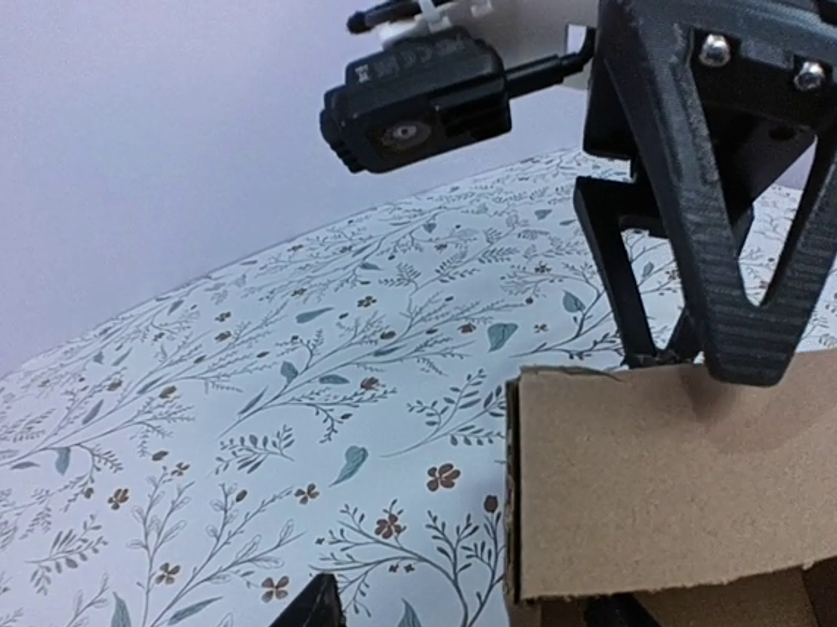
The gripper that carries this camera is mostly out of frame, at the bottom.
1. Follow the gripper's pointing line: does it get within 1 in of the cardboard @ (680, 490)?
No
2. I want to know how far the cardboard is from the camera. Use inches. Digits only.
3.3
